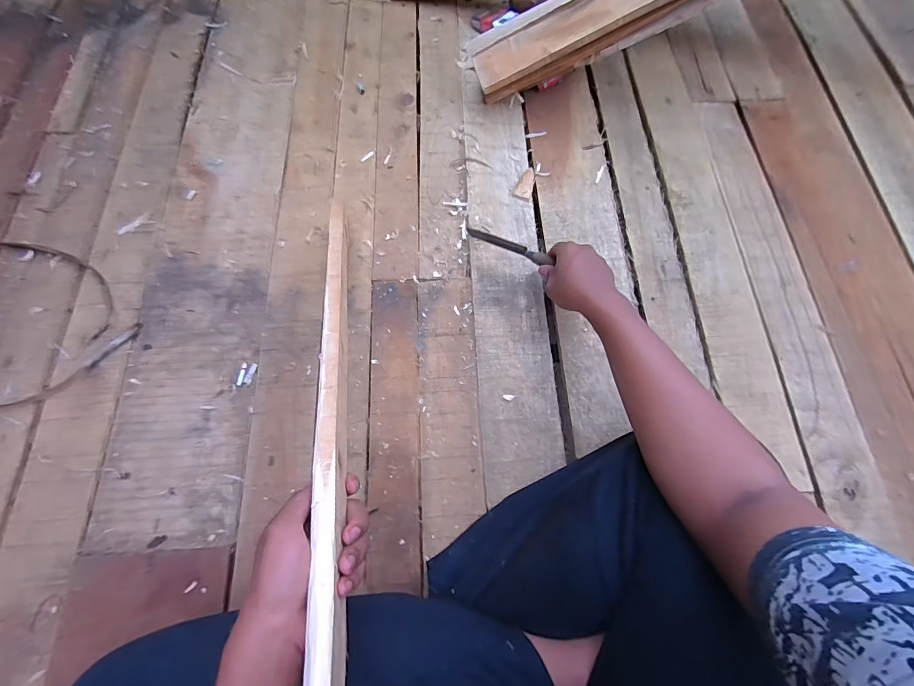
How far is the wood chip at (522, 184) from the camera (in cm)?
69.6
